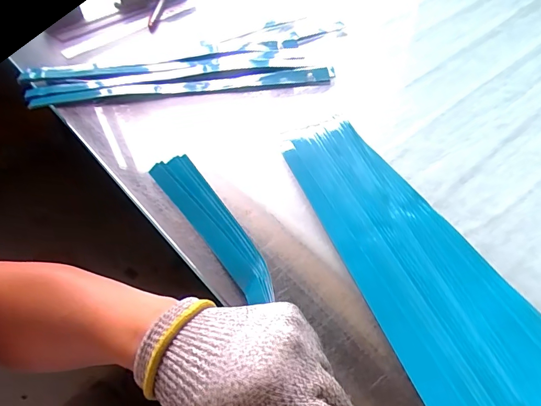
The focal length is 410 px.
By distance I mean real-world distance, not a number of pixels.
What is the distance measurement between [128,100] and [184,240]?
25.9 cm

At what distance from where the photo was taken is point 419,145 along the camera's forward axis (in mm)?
456

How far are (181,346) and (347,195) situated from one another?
23.6cm

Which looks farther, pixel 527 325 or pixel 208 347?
pixel 527 325

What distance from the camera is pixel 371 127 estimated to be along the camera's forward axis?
1.972ft

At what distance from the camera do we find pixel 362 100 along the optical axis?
0.588m

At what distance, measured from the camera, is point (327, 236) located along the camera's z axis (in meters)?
0.382

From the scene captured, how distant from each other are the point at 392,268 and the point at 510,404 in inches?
4.84

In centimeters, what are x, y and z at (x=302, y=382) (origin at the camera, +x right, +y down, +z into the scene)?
(1.5, 8.7, 19.8)

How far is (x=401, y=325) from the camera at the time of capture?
317 mm

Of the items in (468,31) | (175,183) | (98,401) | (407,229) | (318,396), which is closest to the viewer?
(318,396)

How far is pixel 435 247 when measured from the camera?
1.190 feet

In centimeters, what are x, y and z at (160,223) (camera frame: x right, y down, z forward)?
(-11.1, 2.1, 41.4)

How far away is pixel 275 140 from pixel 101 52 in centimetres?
38.4

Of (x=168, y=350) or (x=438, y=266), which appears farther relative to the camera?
(x=438, y=266)

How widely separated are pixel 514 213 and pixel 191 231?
31.1cm

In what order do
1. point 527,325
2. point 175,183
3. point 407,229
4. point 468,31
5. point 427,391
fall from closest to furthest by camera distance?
point 427,391 → point 527,325 → point 407,229 → point 175,183 → point 468,31

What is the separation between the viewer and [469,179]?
424mm

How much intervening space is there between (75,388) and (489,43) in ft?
2.419

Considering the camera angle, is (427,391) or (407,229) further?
(407,229)

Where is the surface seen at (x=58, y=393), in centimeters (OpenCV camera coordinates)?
(-26.7, 24.0, 51.5)

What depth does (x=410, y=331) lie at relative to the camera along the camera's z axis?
313 mm

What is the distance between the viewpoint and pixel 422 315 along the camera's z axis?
320 millimetres
